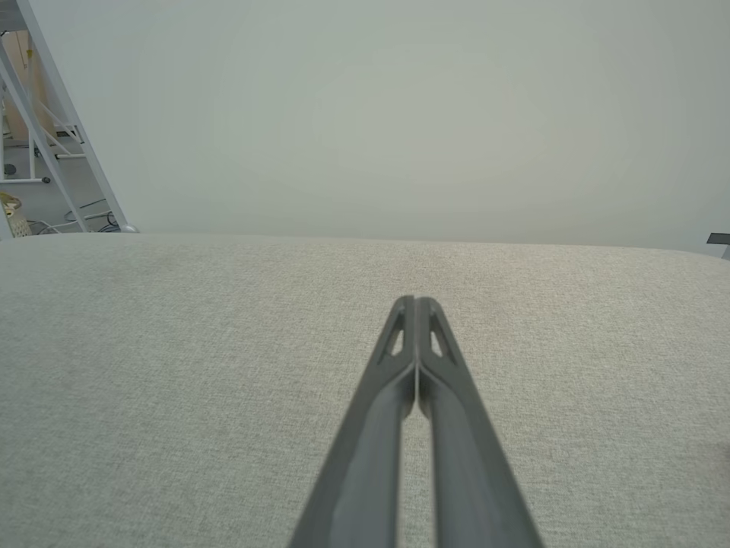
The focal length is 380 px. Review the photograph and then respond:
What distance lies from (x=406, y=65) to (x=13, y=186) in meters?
2.366

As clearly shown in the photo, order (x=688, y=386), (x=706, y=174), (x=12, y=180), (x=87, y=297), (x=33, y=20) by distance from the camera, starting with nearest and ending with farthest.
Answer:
(x=688, y=386) → (x=87, y=297) → (x=706, y=174) → (x=33, y=20) → (x=12, y=180)

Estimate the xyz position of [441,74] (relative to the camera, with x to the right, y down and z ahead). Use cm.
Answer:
(11.1, -29.0, 52.9)

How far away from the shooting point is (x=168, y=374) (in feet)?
0.958

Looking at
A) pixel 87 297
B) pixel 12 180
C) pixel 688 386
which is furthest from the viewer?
pixel 12 180

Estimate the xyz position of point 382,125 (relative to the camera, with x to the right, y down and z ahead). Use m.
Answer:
(0.029, -0.236, 0.593)

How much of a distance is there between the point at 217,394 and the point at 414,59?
19.68 inches

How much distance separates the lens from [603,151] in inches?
20.70

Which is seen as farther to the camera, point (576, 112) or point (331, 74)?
point (331, 74)

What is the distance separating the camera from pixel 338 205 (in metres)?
0.697

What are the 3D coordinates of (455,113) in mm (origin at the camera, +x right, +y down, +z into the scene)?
(138, -244, 553)

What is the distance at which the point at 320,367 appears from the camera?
28.2 centimetres

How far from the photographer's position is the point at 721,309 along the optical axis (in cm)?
30.4

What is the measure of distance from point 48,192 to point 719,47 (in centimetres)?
247.9

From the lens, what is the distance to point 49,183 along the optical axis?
6.635 ft

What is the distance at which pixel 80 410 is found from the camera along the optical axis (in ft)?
0.902

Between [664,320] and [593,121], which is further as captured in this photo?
[593,121]

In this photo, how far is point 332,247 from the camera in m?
0.457

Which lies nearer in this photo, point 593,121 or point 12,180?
point 593,121

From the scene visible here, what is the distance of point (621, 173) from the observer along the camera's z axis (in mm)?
535

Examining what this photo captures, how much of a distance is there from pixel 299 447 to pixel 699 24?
25.74 inches

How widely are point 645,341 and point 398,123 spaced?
1.503ft

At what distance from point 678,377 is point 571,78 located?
42.8cm
